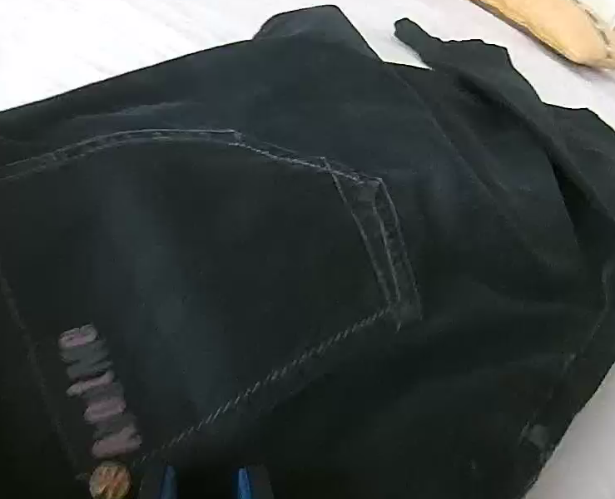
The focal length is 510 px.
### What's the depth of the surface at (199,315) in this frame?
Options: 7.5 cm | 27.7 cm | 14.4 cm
14.4 cm

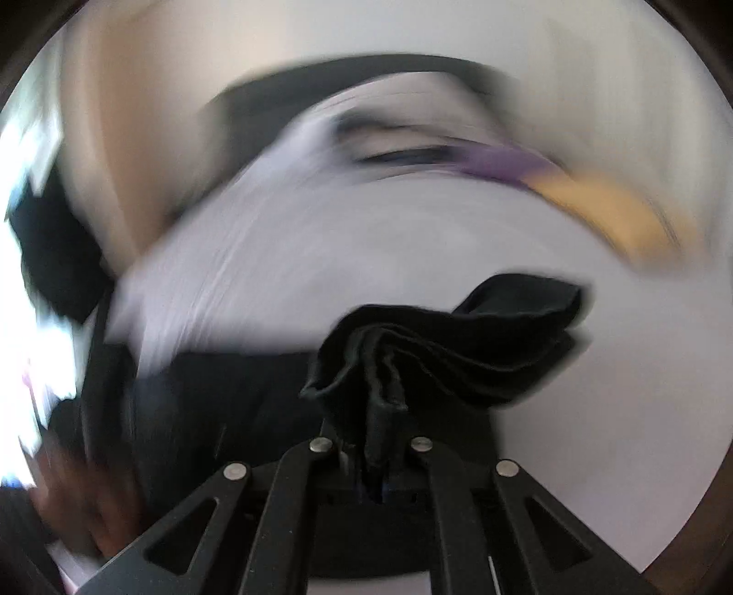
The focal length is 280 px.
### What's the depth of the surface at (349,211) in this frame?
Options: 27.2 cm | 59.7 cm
59.7 cm

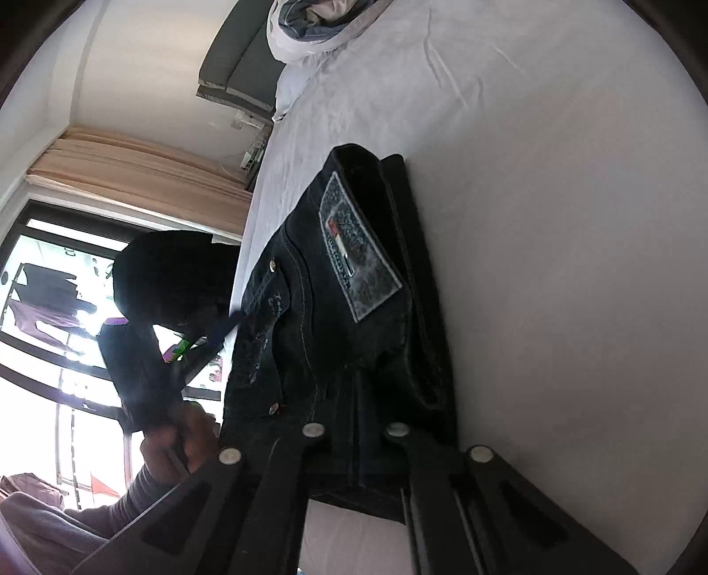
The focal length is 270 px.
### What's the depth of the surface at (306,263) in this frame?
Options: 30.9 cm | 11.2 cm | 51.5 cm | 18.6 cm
18.6 cm

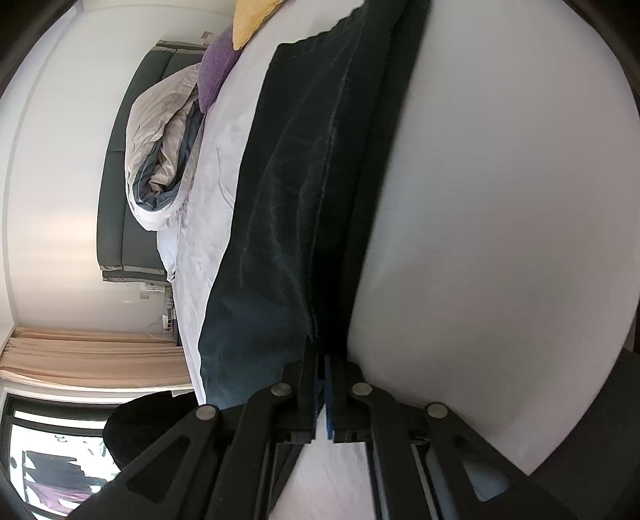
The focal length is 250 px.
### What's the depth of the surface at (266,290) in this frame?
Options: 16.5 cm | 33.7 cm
16.5 cm

